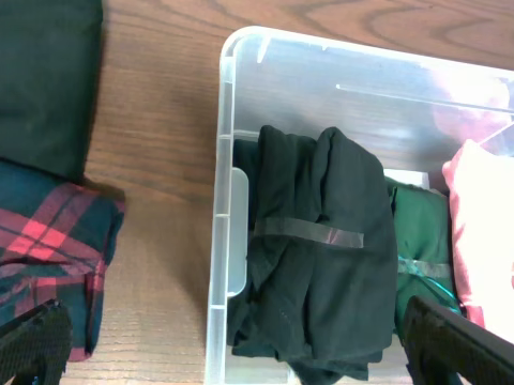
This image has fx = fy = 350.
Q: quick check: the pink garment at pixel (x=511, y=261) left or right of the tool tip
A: right
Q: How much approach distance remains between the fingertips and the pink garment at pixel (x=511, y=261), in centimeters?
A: 17.3 centimeters
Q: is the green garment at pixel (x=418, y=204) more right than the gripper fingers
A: yes
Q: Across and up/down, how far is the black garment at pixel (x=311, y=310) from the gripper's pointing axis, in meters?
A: 0.055 meters right; 0.102 meters down
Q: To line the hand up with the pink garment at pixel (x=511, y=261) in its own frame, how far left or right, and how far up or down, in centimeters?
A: 24.6 centimeters right; 11.4 centimeters down
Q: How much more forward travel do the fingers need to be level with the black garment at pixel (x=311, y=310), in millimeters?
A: 104 millimeters
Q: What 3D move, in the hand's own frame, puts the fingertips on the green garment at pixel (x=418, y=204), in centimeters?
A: 16.7 centimeters right; 7.2 centimeters down; 20.0 centimeters forward
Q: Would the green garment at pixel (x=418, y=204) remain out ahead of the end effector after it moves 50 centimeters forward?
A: no
